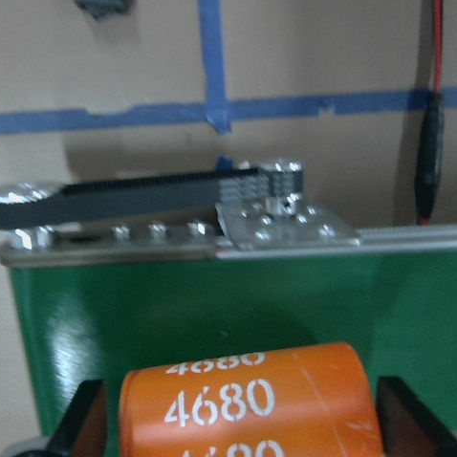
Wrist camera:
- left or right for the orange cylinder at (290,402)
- right
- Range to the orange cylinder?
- 5.3 inches
